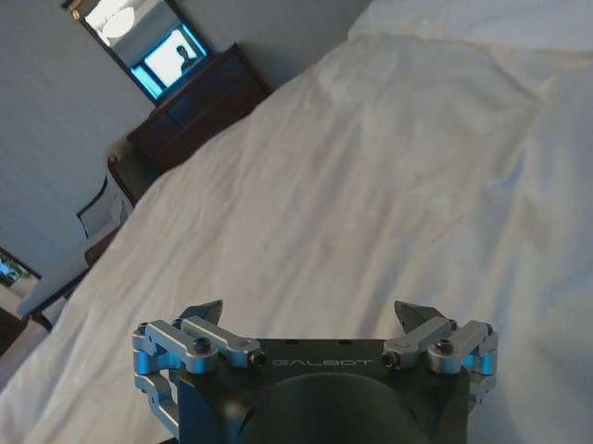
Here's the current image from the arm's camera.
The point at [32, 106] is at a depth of 318.6 cm.
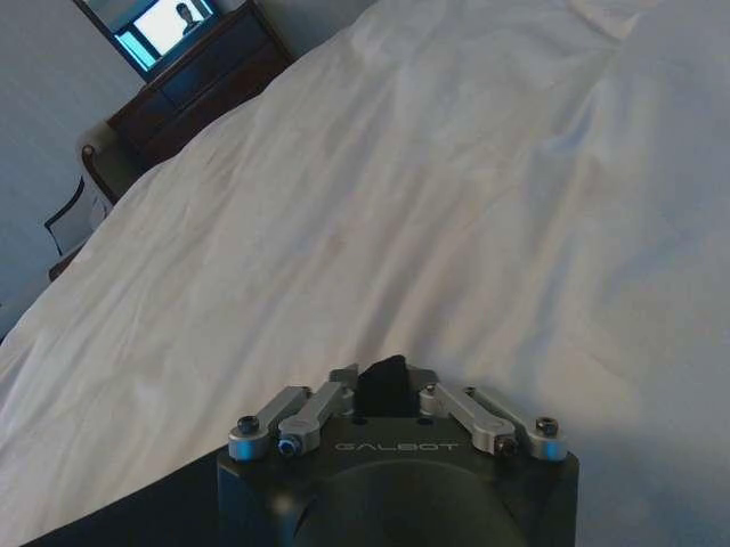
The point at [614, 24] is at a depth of 37.8 cm.
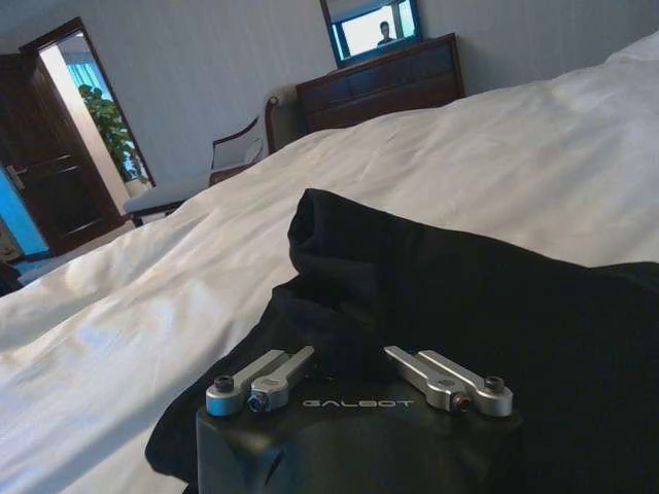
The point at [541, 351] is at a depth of 22.5 cm.
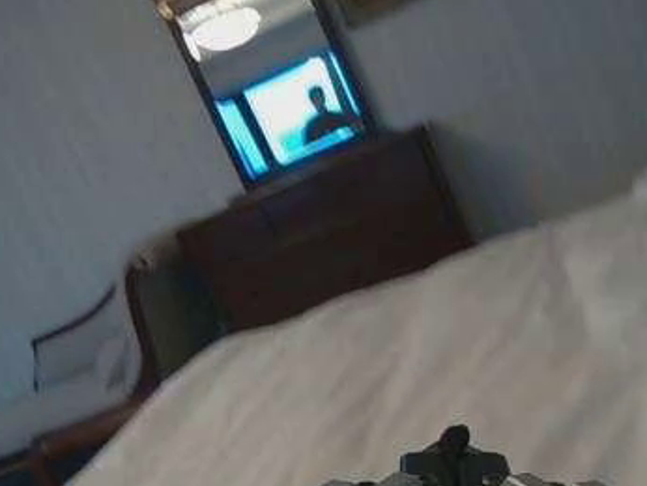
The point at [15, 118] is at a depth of 378.3 cm.
